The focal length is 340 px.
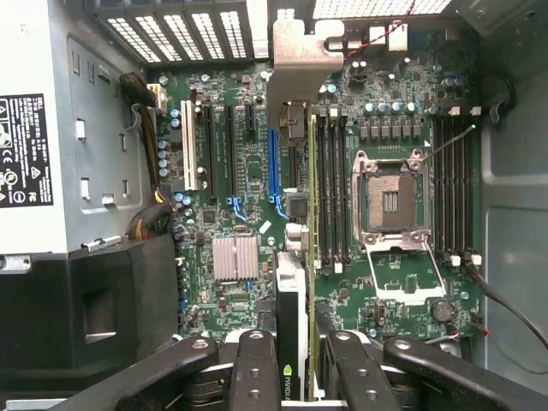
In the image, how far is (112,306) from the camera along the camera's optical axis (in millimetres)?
217

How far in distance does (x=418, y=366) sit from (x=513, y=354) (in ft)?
0.945

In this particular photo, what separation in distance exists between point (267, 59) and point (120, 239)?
0.214 meters

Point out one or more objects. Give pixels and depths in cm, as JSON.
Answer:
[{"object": "motherboard", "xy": [254, 171], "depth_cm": 33.7}]

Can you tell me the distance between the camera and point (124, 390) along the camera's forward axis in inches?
3.02

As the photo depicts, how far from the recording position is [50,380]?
8.12 inches

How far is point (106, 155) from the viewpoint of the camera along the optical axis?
0.253 meters

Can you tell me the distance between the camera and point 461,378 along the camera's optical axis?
0.272 feet

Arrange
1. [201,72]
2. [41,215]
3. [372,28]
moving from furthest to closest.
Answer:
[201,72]
[372,28]
[41,215]

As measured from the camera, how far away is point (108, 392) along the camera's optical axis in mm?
76

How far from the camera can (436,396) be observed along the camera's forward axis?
0.294 ft

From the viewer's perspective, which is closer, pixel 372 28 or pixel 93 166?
pixel 93 166

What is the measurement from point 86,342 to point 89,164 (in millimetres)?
115

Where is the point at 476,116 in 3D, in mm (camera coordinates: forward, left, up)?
(322, -196, 90)

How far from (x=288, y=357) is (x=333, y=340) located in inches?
1.00

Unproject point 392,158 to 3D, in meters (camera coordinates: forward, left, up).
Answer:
(0.335, -0.119, 0.051)

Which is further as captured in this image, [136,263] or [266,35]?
[266,35]

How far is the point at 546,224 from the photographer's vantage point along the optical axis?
25.9 cm
